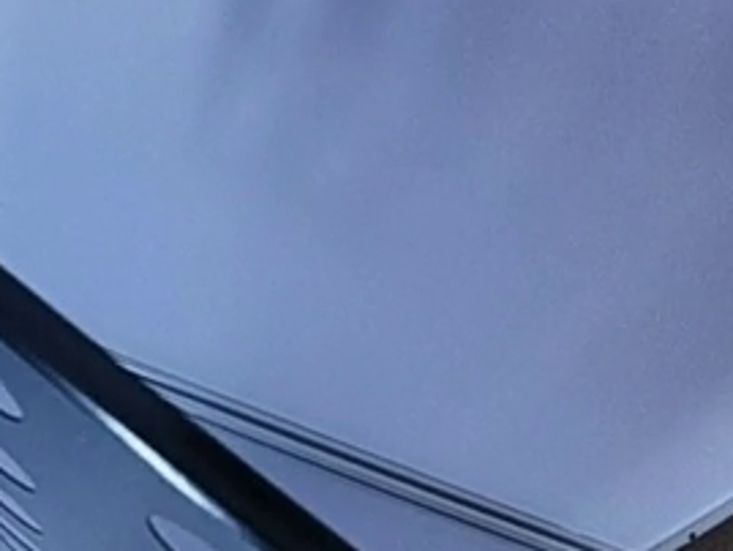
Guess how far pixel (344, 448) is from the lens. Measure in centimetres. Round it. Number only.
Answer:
101
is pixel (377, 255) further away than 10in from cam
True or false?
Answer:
True
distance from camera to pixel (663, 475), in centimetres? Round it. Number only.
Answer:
92
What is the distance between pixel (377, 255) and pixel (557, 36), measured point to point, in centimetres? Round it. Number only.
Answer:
27
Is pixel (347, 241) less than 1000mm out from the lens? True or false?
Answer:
True
